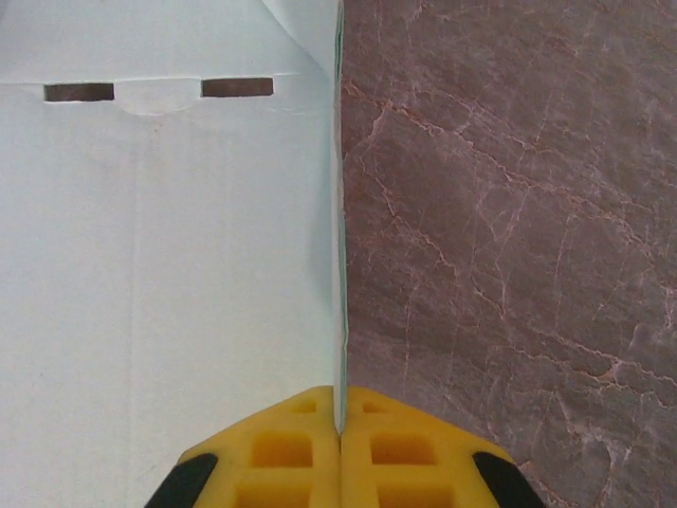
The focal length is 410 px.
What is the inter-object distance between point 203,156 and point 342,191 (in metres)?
0.05

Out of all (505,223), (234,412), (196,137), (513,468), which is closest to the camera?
(513,468)

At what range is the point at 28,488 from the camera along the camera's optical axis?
0.12 meters

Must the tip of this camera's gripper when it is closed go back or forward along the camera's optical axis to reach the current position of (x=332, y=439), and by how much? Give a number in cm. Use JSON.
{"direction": "back", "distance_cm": 2.5}

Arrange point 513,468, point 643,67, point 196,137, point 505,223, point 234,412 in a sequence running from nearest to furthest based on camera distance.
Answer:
point 513,468, point 234,412, point 196,137, point 505,223, point 643,67

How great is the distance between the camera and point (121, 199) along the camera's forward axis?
140 millimetres

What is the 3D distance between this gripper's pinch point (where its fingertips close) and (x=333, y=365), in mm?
45

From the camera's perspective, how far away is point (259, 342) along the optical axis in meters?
0.13

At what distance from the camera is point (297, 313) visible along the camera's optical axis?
0.14 metres

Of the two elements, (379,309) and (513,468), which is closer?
(513,468)

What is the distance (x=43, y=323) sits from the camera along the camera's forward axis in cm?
12.9

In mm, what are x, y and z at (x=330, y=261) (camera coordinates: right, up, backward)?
(-4, -4, -148)

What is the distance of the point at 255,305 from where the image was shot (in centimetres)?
13.6

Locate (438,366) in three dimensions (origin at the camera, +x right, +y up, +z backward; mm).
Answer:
(35, -42, -149)

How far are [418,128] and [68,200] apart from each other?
13.5 cm

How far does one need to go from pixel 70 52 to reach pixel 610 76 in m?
0.24

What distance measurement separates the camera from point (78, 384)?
0.13 meters

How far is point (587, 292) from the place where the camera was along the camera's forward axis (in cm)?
17.0

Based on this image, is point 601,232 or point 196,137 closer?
point 196,137

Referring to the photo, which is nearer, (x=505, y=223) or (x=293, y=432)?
(x=293, y=432)

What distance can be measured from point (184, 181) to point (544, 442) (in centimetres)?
15.9

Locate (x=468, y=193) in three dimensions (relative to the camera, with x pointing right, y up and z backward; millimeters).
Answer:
(52, 24, -171)

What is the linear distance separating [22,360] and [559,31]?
0.876ft

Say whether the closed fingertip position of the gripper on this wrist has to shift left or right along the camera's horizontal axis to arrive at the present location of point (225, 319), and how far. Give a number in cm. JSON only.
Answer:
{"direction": "left", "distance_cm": 3.8}

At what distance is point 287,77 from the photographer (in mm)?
163

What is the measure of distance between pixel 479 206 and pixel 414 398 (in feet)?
0.27

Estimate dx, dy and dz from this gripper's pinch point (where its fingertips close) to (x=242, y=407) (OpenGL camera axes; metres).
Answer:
(-0.031, -0.014, -0.034)
